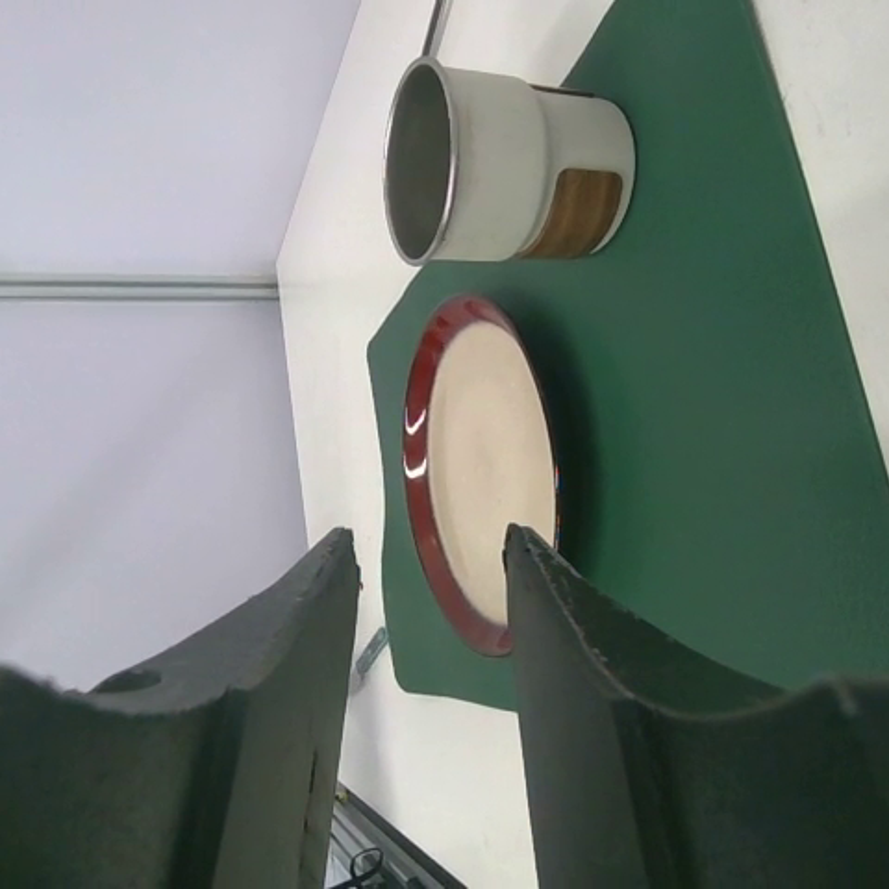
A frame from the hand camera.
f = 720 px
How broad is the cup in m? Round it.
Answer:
0.07 m
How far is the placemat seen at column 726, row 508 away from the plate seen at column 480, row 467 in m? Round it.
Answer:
0.18 m
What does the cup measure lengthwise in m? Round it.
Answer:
0.10 m
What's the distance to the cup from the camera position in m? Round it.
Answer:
0.26 m
